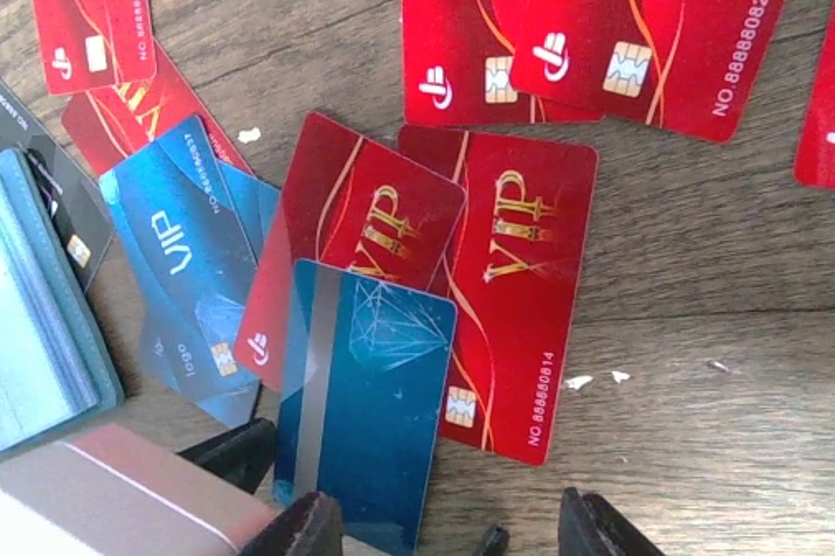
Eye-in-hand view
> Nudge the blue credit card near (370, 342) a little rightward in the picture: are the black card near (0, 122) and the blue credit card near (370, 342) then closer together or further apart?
further apart
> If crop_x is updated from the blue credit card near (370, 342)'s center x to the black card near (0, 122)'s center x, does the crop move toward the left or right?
left
